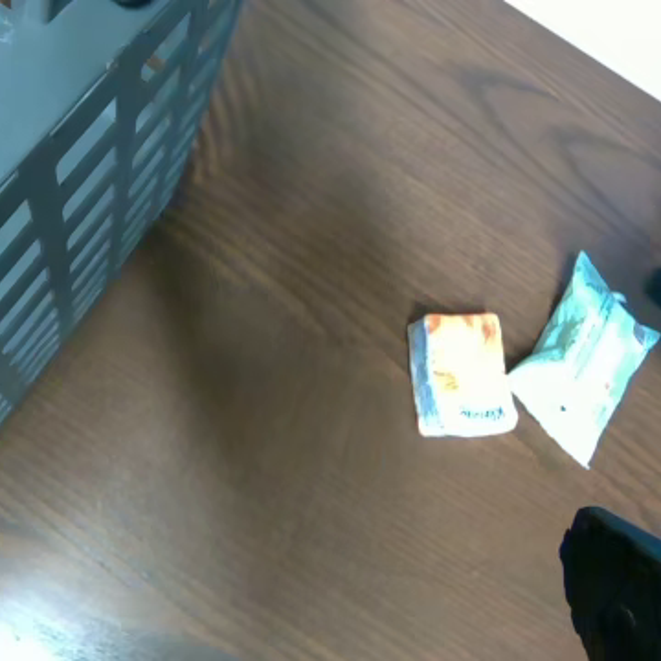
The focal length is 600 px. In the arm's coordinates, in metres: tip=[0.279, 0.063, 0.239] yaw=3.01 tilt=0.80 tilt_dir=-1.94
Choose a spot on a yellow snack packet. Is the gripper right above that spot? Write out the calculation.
Yellow snack packet: pixel (465, 406)
Spot straight below the gripper: (161, 530)
Offset right in the picture ≈ 0.175 m
Offset up in the picture ≈ 0.073 m
Picture right, in the arm's axes = (cos(yaw), sin(yaw)) = (cos(3.01), sin(3.01)) = (-0.991, 0.131)
Picture up, in the arm's axes = (-sin(yaw), cos(yaw)) = (-0.131, -0.991)
Move = offset right × picture right + offset up × picture up = 0.175 × (-0.991, 0.131) + 0.073 × (-0.131, -0.991) = (-0.183, -0.049) m
Target = tip + move = (0.279, 0.063) + (-0.183, -0.049) = (0.096, 0.014) m
Distance to move = √((-0.183)² + (-0.049)²) = 0.189 m
Lined up (within 0.02 m)? 0.189 ≥ 0.02, so no
